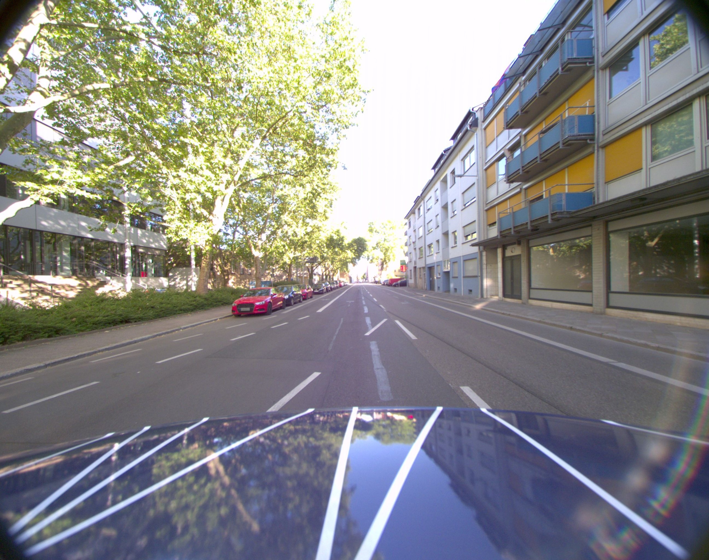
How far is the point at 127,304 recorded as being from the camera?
10.8 meters

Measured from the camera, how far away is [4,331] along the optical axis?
613 centimetres

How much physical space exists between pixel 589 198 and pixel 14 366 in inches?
670

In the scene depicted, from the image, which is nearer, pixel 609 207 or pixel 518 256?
pixel 609 207

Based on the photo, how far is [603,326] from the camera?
7.82 meters

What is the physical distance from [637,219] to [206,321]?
651 inches

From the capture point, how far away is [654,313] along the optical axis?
7441mm

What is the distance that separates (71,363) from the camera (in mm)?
5717

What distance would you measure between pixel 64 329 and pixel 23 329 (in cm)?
129

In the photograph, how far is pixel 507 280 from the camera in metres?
14.8

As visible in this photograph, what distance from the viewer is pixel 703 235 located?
38.2 ft

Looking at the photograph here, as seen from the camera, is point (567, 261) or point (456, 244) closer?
point (567, 261)

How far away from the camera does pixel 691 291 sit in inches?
501

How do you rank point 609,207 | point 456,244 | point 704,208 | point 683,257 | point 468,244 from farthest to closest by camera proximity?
point 456,244 → point 468,244 → point 683,257 → point 609,207 → point 704,208

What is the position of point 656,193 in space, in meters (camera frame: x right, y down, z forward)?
(7.74, -2.30, 6.41)

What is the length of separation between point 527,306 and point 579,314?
9.84ft

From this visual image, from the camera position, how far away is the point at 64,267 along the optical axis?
1910cm

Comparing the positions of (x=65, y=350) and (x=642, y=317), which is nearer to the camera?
(x=65, y=350)

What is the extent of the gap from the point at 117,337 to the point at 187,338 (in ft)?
7.32

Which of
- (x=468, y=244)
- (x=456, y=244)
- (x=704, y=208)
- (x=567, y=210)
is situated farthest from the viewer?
(x=456, y=244)

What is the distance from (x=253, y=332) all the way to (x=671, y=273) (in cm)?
2020

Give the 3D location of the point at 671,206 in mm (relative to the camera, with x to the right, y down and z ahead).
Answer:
(8654, -2085, 6816)

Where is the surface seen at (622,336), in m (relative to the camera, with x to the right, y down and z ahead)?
(7.09, 1.43, 6.62)
